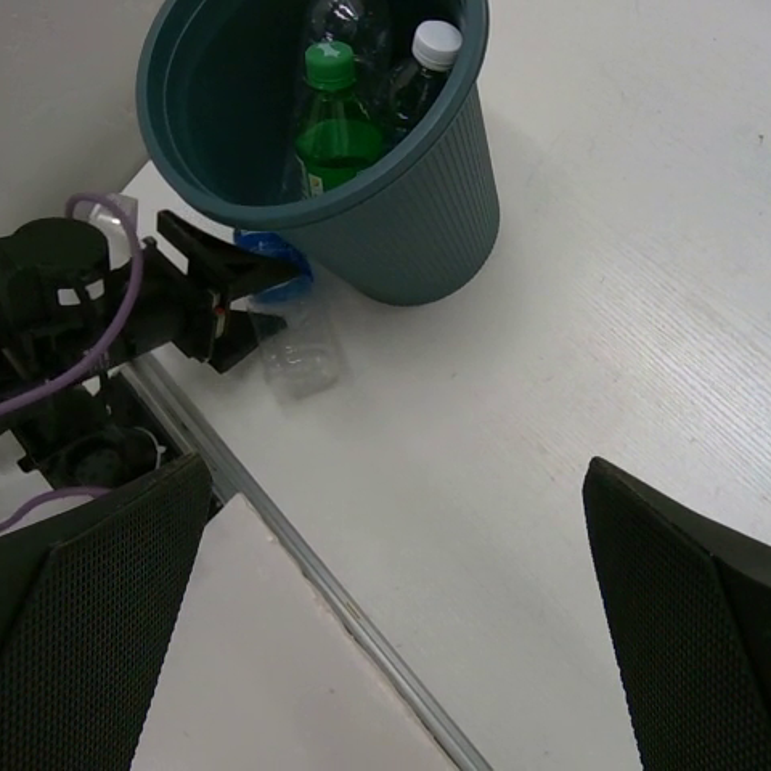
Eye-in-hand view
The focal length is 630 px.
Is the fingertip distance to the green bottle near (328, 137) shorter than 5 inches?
No

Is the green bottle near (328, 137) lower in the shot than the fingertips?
No

